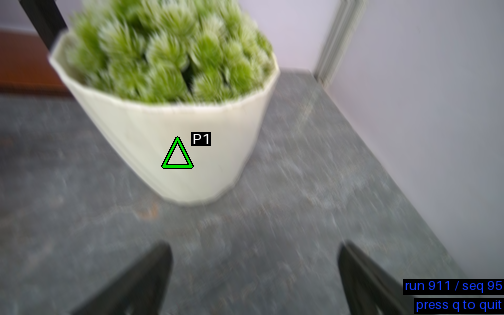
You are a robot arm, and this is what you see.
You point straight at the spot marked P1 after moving 46 mm left and 41 mm up.
